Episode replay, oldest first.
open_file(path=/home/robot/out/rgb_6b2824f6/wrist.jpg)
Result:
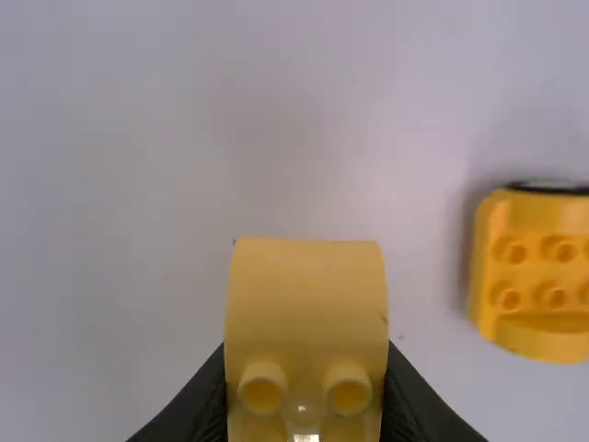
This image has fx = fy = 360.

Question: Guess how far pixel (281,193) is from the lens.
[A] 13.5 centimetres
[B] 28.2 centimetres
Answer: A

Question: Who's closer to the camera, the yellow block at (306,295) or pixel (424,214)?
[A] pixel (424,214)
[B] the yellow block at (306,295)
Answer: B

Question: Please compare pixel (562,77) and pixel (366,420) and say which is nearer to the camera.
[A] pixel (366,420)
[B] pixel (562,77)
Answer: A

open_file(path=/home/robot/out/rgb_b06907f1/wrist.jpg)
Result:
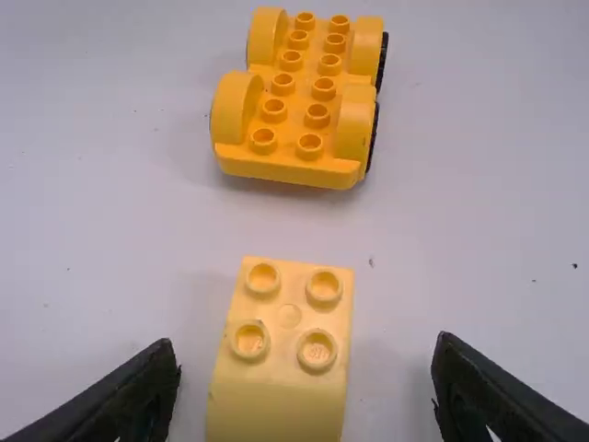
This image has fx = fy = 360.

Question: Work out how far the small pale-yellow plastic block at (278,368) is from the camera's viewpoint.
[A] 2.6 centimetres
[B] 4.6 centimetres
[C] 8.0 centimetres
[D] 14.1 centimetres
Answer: C

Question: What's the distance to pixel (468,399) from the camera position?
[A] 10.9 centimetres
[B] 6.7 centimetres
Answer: B

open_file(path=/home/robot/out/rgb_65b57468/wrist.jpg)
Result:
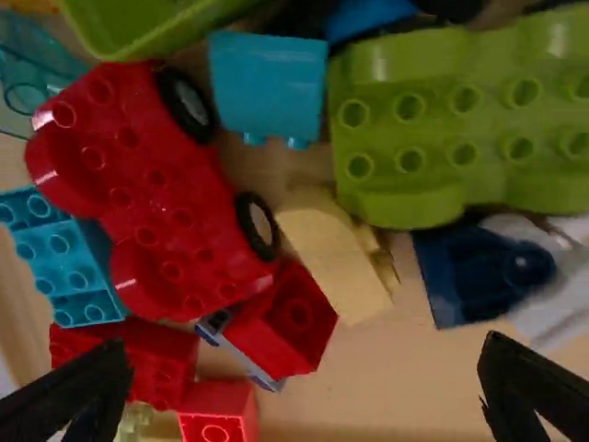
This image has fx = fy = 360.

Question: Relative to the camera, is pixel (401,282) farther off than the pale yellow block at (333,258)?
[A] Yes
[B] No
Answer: A

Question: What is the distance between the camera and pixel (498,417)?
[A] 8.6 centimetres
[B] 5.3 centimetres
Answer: A

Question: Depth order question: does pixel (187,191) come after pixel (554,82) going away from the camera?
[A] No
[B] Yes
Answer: B

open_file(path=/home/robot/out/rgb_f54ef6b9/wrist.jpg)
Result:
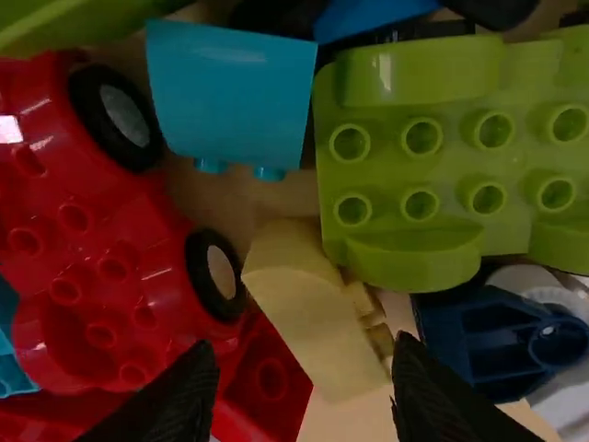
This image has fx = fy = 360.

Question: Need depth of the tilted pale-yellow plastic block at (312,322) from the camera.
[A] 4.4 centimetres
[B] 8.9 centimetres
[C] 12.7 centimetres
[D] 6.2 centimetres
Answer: B

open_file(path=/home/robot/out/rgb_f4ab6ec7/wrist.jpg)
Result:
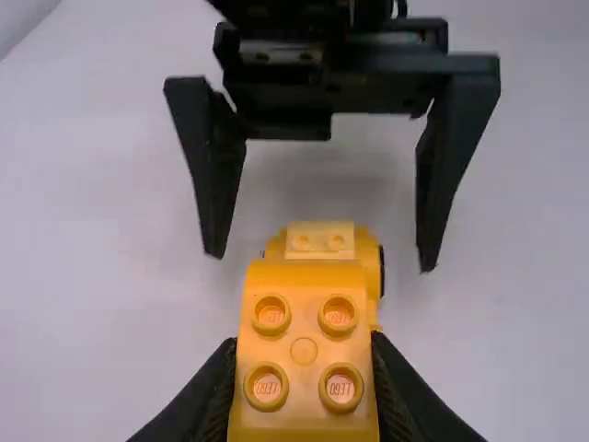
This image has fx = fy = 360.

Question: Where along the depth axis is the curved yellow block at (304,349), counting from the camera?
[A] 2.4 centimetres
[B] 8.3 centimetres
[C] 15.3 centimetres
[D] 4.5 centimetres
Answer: B

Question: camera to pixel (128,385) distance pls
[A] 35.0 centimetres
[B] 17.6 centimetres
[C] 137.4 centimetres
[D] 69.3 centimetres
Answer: B

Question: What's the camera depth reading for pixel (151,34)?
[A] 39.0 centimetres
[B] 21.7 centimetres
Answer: A

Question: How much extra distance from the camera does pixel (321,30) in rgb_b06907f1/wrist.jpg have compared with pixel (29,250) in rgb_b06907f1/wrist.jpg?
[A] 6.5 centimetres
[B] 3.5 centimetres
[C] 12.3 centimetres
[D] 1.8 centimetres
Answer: B

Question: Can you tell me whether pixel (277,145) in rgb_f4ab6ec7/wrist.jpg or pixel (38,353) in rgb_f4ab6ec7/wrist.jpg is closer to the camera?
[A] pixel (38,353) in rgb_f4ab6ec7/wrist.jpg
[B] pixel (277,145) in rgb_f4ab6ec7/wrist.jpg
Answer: A

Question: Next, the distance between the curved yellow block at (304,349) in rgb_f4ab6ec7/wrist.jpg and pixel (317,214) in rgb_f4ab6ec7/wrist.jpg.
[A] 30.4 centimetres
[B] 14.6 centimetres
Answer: B

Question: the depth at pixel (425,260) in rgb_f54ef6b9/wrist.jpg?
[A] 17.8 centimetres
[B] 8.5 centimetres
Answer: B

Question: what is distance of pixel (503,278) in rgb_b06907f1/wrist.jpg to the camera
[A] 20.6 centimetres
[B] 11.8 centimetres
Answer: B

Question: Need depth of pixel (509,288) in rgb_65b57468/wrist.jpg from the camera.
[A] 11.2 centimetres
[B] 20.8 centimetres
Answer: A

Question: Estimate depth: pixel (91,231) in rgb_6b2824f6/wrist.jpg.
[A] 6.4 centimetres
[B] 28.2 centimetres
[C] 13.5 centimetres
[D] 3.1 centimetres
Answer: C

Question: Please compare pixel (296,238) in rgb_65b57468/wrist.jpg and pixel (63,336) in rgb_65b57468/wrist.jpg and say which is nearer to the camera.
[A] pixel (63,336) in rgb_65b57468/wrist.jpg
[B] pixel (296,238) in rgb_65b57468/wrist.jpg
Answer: B

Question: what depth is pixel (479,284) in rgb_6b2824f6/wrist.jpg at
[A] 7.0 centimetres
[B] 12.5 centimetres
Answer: B

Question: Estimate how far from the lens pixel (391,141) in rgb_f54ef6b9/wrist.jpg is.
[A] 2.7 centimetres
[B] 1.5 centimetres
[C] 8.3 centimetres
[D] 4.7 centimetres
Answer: C

